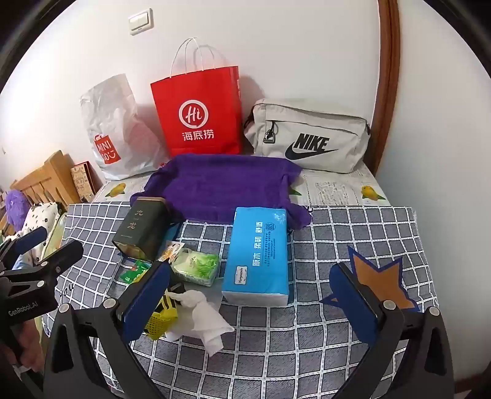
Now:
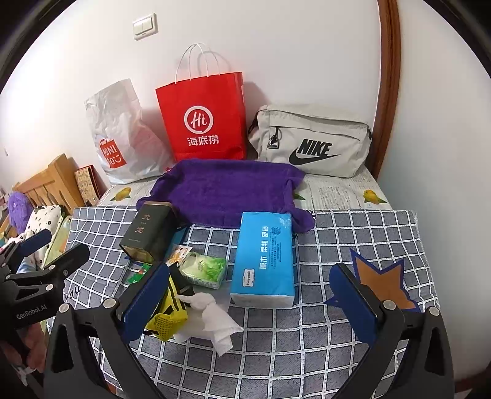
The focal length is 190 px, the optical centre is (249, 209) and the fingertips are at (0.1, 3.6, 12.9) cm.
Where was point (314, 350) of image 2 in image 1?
[309, 351]
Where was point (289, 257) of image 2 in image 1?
[283, 254]
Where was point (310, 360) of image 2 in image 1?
[305, 361]
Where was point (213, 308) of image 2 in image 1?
[203, 307]
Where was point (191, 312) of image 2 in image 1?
[182, 310]
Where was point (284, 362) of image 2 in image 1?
[278, 363]
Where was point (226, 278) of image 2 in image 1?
[219, 275]
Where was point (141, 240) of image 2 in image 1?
[133, 236]
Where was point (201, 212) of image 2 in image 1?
[195, 208]
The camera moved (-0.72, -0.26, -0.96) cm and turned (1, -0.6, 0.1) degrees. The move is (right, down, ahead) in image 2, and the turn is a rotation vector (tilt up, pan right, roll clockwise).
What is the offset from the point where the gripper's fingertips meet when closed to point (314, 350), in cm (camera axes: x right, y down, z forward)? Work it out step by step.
In image 1: (309, 351)
Lens distortion: too large to triangulate
Depth ≈ 19.6 cm
Right of the camera ≈ 8.9 cm
Down from the camera ≈ 19.6 cm
Offset = (right, down, depth) − fingertips = (8.9, 19.6, 19.6) − (0.1, 3.6, 12.9) = (8.8, 16.0, 6.7) cm
Between the fingers? no
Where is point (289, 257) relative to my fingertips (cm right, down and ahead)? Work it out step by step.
In image 1: (283, 254)
Lens distortion: small
Without the rotation = (283, 254) rotated by (-1, 0.6, -0.1) degrees = (285, 258)
Shift in x = 285 − 289 = -4 px, too small to triangulate
Depth ≈ 26.8 cm
Right of the camera ≈ 5.9 cm
Down from the camera ≈ 7.1 cm
Offset = (right, down, depth) − fingertips = (5.9, 7.1, 26.8) − (0.1, 3.6, 12.9) = (5.8, 3.5, 13.9) cm
Between the fingers? no
